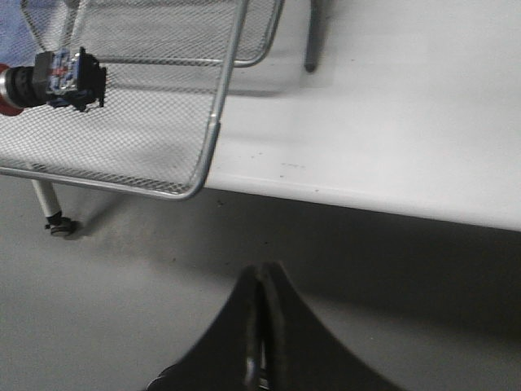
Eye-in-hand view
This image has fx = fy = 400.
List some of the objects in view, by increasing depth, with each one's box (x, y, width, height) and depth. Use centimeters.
1. black metal bar: [304, 0, 22, 72], 36.2 cm
2. metal mesh basket: [0, 0, 247, 199], 38.7 cm

